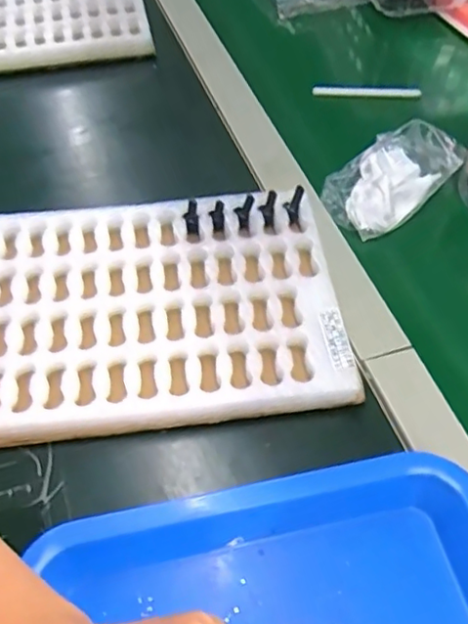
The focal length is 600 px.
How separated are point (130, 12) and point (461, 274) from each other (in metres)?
0.451

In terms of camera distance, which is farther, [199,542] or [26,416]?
[26,416]

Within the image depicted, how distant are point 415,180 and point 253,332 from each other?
209 millimetres

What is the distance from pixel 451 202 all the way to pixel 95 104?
1.161ft

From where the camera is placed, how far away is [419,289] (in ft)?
2.090

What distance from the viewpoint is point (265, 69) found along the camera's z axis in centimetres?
111.5

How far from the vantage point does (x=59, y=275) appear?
452mm

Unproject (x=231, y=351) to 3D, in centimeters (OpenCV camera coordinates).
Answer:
(-0.2, 2.8, 41.4)

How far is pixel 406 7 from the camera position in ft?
2.265

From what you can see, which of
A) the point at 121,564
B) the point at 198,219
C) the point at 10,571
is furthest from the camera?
the point at 198,219

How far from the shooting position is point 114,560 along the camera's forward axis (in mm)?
319

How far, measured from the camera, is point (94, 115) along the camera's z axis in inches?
23.29

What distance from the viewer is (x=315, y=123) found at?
45.60 inches

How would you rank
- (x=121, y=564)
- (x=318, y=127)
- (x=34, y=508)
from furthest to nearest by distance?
(x=318, y=127), (x=34, y=508), (x=121, y=564)

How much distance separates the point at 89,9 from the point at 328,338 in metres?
0.482

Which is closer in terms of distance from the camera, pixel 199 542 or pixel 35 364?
pixel 199 542

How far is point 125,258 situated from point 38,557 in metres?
0.223

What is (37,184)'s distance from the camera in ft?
1.848

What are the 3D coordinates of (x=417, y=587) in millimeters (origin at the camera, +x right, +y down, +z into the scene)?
(102, 153, 332)

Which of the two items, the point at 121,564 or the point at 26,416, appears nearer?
the point at 121,564

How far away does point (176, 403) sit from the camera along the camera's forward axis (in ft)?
1.252

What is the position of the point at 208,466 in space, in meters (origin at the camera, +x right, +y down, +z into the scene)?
(-0.016, 0.099, 0.381)

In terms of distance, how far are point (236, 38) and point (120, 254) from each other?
698 mm
